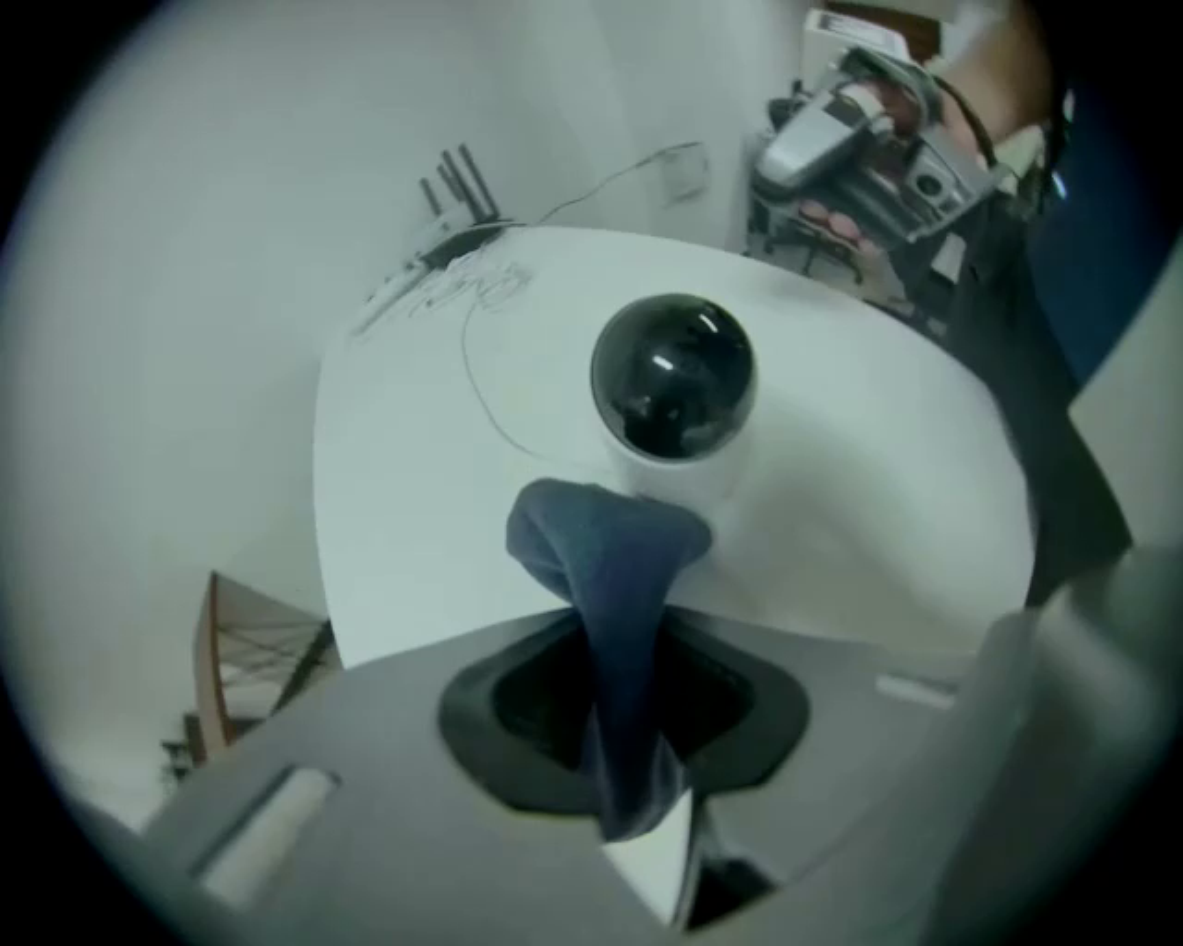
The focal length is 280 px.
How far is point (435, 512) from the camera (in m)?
0.212
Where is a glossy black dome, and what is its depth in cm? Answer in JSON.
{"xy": [673, 375], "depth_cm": 8.2}
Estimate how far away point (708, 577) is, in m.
0.149
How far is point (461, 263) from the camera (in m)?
0.472
